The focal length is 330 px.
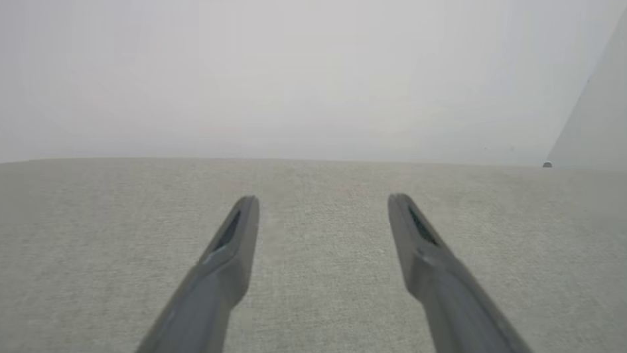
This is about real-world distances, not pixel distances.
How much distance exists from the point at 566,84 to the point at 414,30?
0.37m

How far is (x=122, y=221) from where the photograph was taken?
0.29m

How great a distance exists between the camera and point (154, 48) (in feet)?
1.50

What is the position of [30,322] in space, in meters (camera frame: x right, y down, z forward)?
(-0.178, 0.092, 0.209)

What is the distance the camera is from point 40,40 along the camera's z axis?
425 millimetres

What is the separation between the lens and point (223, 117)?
1.731 ft

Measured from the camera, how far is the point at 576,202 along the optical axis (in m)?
0.39

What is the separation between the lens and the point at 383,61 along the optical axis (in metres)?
0.53

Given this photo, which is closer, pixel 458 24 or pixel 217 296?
pixel 217 296

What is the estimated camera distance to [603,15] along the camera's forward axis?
0.55 metres

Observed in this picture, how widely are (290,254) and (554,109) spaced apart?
67.4 centimetres

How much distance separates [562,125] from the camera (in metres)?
0.68

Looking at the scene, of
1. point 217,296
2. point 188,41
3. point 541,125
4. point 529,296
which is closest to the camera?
point 217,296

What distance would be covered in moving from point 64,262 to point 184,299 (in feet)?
0.81

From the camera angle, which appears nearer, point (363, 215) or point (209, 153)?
point (363, 215)

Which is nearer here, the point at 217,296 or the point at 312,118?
the point at 217,296

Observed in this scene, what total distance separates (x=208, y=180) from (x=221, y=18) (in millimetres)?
246

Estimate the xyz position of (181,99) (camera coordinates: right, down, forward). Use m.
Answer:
(-0.204, -0.119, 0.501)

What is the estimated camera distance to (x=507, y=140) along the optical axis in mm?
665

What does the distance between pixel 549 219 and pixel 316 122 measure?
0.36 meters

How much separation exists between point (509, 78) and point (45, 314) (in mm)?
713

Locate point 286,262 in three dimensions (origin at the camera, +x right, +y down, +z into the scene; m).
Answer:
(-0.021, 0.067, 0.262)

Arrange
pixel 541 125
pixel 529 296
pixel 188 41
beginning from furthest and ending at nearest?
pixel 541 125 → pixel 188 41 → pixel 529 296
